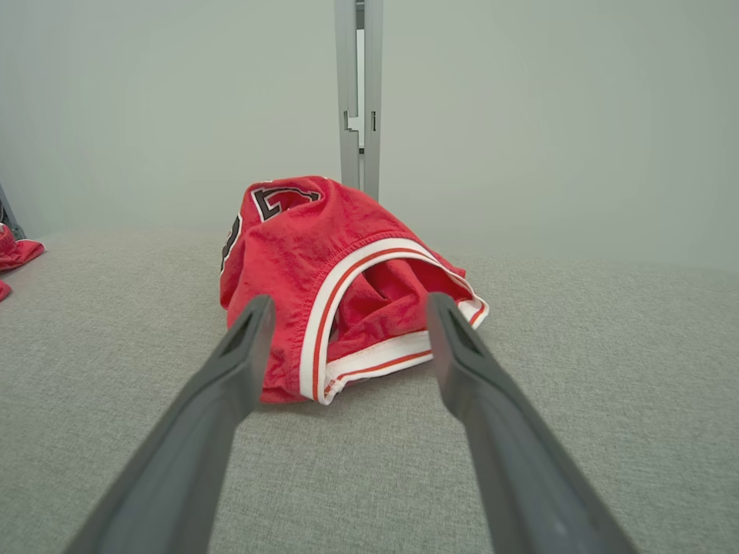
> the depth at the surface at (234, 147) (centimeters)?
In this image, the depth of the surface at (234, 147) is roughly 79.4 centimetres.
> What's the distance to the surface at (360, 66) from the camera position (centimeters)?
The surface at (360, 66) sits 69.3 centimetres from the camera.
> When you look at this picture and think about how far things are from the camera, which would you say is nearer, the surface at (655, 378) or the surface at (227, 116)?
Of the surface at (227, 116) and the surface at (655, 378), the one nearer the lens is the surface at (655, 378).
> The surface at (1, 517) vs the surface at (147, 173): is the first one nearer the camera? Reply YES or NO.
YES
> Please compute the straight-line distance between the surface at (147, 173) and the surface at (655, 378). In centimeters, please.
The distance from the surface at (147, 173) to the surface at (655, 378) is 98.0 centimetres.
